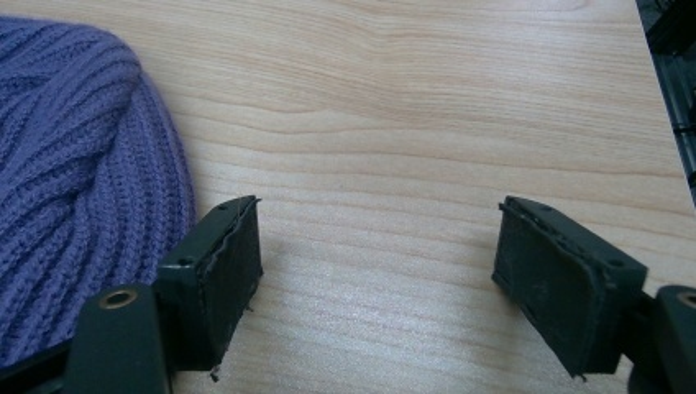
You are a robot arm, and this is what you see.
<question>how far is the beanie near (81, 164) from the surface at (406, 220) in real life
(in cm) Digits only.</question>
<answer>9.3</answer>
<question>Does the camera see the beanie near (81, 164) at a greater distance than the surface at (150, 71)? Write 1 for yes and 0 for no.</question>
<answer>0</answer>
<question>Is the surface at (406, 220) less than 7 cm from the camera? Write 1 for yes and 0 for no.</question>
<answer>0</answer>
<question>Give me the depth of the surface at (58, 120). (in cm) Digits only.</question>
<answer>9.9</answer>
